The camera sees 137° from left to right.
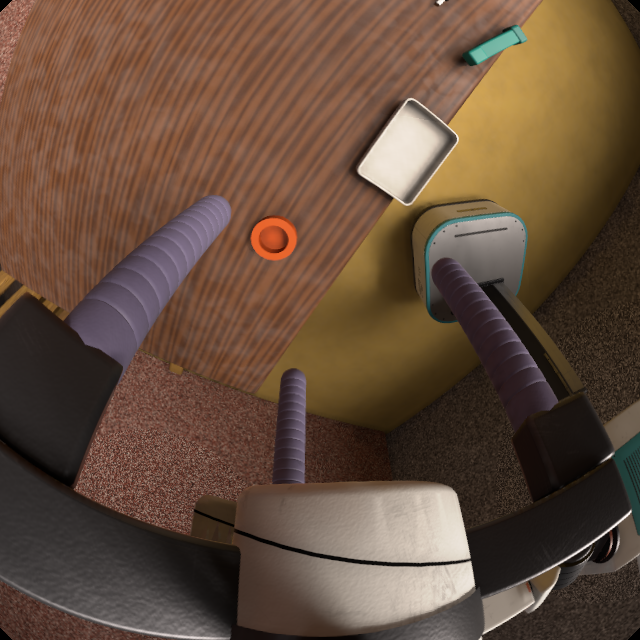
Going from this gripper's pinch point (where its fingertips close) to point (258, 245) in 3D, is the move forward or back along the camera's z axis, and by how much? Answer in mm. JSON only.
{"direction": "forward", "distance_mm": 232}

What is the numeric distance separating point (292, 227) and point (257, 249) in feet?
0.203

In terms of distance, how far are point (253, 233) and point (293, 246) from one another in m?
0.061

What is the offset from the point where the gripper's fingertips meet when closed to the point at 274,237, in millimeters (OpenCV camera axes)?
(-67, -107, 240)

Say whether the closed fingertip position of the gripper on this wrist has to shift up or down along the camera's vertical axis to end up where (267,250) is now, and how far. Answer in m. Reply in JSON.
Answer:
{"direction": "up", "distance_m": 0.088}

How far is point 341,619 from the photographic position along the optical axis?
19 millimetres

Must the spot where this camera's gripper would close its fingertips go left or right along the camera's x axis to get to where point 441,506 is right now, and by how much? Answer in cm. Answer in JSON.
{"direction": "right", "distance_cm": 2.2}

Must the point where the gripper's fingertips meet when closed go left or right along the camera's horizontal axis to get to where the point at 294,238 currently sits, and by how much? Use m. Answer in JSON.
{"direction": "left", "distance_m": 0.036}

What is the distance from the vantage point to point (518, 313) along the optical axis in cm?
81.2

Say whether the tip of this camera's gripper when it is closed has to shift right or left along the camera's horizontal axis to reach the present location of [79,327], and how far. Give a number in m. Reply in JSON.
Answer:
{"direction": "left", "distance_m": 0.041}

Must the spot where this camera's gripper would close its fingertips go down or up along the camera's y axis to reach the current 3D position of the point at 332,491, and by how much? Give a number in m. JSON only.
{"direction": "down", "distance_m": 0.042}

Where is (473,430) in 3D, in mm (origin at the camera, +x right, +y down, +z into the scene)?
(1062, 764, 1531)

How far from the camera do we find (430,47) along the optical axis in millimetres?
196

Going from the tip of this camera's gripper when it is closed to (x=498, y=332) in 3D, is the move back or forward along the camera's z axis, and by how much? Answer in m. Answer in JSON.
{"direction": "back", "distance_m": 0.062}

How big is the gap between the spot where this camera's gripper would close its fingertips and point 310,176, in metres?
0.257

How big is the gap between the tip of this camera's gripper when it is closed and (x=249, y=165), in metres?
0.274

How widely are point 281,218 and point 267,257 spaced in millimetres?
63

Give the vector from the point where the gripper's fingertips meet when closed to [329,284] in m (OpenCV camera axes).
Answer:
(0.016, -0.043, 0.296)

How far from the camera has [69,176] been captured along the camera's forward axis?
269 mm

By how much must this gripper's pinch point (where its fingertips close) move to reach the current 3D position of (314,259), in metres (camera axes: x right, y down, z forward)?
(-0.008, -0.078, 0.265)
